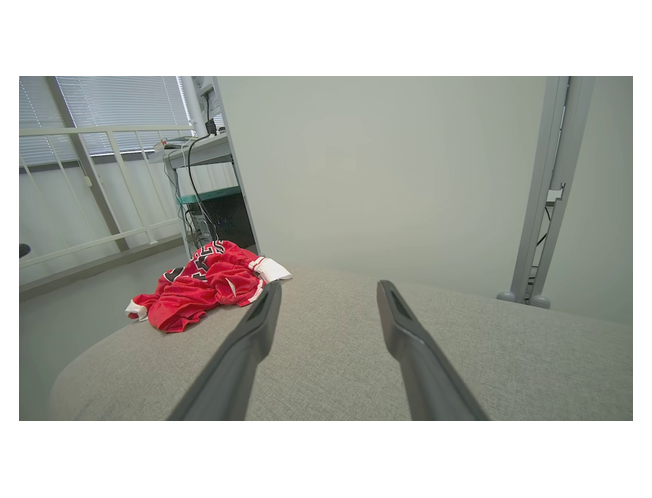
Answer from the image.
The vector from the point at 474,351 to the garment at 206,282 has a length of 17.5 inches.
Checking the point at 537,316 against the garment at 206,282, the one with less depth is the point at 537,316.
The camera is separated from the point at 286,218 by 37.9 inches.
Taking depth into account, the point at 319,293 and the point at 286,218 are 23.6 inches apart.
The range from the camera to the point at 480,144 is 20.1 inches.
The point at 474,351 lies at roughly 10.3 inches from the camera.
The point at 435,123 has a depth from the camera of 21.5 inches.
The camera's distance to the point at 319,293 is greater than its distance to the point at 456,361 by 7.3 inches.
